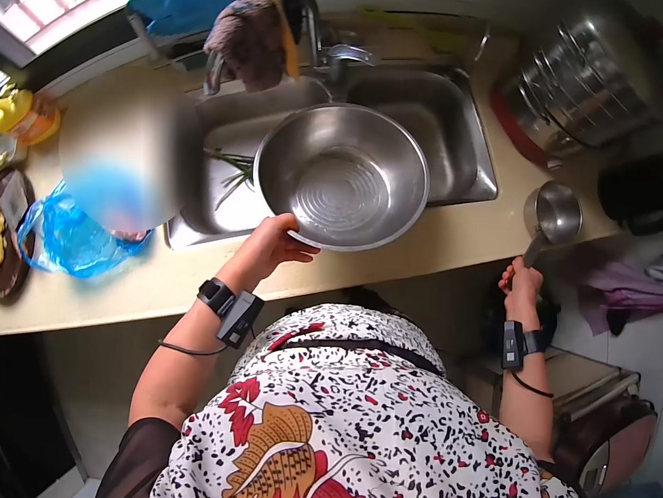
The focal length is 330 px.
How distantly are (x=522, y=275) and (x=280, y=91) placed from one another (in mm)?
641

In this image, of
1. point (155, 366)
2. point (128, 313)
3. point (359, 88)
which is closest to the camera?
point (155, 366)

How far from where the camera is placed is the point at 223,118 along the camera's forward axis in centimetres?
77.4

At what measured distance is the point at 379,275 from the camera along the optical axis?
2.034ft

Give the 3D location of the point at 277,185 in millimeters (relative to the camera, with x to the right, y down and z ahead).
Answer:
(-86, -101, 509)

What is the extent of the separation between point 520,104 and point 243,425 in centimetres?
76.7

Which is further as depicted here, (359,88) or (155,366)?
(359,88)

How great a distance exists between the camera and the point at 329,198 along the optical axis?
22.65 inches

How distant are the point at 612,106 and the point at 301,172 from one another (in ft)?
1.910

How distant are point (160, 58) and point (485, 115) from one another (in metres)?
0.744

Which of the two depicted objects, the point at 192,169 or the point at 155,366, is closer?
the point at 155,366

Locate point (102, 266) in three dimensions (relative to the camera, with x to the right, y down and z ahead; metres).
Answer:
(-0.494, 0.033, 0.580)

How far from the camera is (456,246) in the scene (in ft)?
2.040

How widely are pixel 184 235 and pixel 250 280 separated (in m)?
0.303

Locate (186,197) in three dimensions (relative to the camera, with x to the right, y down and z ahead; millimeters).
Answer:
(-342, -122, 714)

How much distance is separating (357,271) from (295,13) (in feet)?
1.491

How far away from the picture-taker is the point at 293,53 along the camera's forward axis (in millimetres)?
404

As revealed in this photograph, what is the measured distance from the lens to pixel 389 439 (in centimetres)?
20.4

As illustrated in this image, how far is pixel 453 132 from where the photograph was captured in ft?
2.478

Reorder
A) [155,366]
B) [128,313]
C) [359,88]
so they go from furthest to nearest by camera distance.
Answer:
[359,88], [128,313], [155,366]

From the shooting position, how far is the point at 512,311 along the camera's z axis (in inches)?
18.48

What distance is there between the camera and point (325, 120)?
0.490m

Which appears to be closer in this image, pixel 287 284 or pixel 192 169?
pixel 287 284
